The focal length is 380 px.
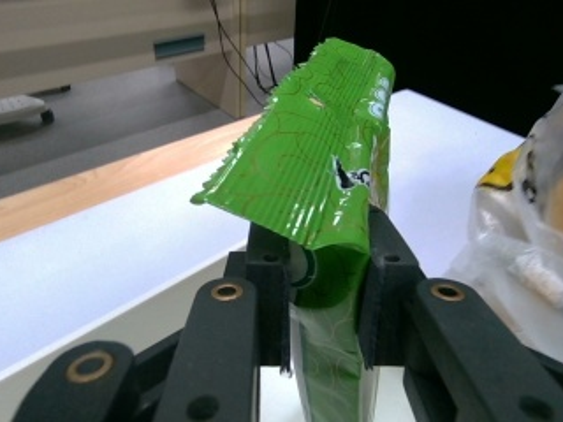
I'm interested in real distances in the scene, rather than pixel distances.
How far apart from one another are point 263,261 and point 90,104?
2.017 m

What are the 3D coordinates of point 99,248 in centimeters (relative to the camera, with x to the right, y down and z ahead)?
(-15.9, 3.3, 33.0)

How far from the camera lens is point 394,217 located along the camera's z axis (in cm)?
38.4

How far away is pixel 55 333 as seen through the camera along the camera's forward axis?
0.876ft

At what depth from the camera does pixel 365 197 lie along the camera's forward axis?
8.9 centimetres

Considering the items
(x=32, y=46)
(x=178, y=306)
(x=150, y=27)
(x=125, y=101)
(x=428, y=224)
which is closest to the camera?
(x=178, y=306)

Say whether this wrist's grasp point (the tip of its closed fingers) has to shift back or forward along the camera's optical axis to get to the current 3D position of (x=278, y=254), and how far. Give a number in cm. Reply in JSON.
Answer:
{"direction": "back", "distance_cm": 3.4}

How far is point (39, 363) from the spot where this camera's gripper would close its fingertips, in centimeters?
14.8

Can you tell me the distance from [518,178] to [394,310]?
220mm

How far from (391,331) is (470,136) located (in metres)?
0.521

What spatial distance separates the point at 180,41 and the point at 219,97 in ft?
1.425

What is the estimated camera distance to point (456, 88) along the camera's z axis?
4.385 ft

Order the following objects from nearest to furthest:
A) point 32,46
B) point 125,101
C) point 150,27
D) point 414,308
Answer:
point 414,308
point 32,46
point 150,27
point 125,101

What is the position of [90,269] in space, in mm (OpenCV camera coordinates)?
(-158, 49, 312)

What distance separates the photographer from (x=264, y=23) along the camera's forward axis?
1608mm

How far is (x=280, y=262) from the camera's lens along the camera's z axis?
77 mm

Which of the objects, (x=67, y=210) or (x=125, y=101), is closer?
(x=67, y=210)

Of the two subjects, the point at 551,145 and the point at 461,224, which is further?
the point at 461,224

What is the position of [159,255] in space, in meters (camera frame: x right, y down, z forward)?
(-0.106, 0.039, 0.329)

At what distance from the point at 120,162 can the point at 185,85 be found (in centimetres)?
170.8

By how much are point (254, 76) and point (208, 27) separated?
356 mm

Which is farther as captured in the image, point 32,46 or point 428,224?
point 32,46

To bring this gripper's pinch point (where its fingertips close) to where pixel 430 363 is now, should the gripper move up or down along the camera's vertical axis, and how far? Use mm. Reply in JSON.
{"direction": "down", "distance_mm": 19}

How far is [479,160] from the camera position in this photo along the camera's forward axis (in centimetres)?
47.5

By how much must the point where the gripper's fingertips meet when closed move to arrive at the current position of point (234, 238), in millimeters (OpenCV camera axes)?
(-51, 18, 236)

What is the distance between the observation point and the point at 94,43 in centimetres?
123.7

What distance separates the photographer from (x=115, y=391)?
0.170 feet
